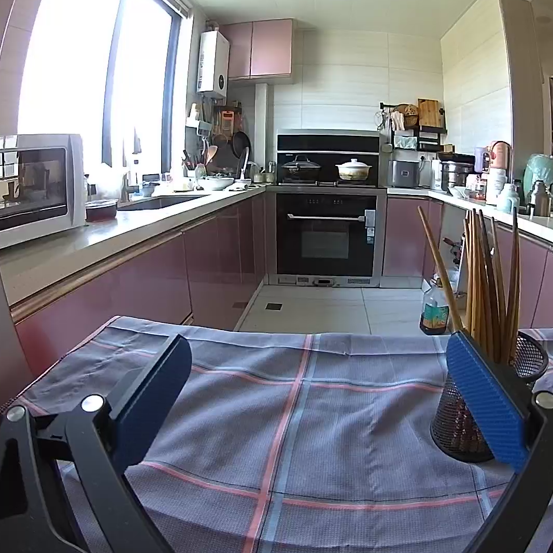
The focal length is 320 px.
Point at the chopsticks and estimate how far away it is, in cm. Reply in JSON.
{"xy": [487, 283], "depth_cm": 26.5}
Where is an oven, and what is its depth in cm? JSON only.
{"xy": [326, 241], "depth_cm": 245.2}
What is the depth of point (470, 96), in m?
2.07
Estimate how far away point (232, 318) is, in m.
1.65
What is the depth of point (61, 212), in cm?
59.8
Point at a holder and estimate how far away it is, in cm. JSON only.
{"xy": [455, 425], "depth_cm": 21.5}
